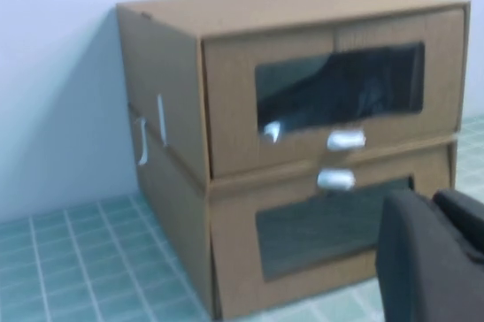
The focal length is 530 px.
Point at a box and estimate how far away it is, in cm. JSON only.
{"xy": [224, 67], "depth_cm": 40.6}
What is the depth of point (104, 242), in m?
0.58
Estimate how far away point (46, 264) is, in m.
0.55
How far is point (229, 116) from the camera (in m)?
0.42
